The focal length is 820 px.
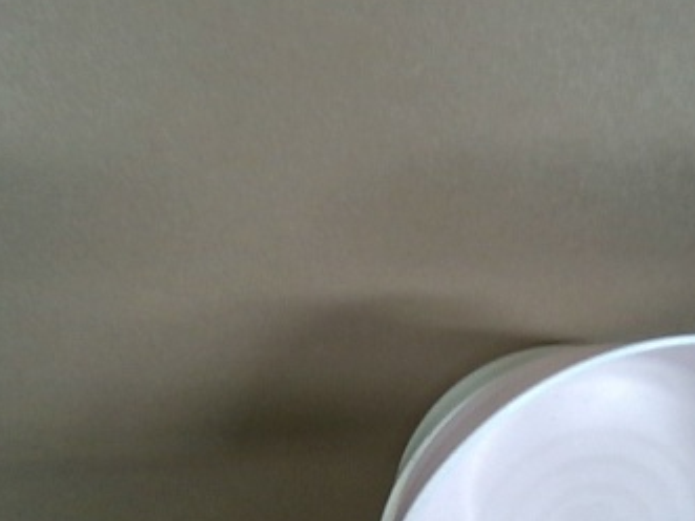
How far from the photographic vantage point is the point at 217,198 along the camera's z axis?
0.720 ft

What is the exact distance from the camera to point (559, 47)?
218mm

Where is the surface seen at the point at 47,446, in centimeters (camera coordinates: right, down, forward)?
(-8.2, 5.1, 22.6)

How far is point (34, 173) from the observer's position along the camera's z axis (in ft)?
0.710

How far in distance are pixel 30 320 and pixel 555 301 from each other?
14.2 cm

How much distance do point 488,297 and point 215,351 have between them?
77 mm

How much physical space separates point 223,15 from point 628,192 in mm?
116

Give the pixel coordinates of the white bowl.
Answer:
(429, 435)

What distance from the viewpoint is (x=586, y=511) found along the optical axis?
0.198m

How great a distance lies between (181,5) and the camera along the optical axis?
21.3 centimetres

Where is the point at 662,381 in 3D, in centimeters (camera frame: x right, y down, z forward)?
(7.8, 2.9, 19.2)

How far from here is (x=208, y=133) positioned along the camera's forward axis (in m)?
0.217

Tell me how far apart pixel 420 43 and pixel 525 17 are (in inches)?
1.12

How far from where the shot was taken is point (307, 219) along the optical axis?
221mm

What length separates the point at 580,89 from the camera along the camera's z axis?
0.220 metres
